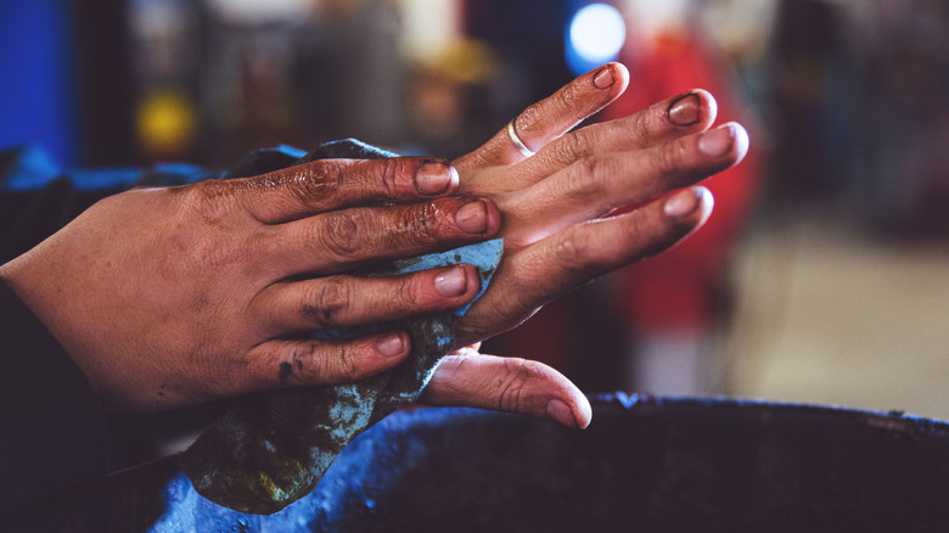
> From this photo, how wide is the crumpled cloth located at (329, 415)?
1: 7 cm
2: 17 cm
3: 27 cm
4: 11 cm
4: 11 cm
